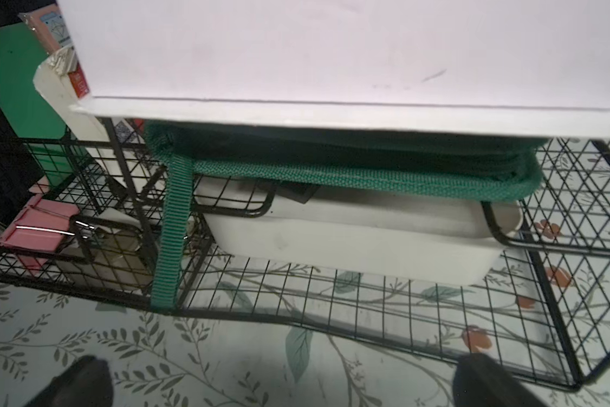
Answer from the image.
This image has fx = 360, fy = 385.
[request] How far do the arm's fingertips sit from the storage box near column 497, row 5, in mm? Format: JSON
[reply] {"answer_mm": 106}
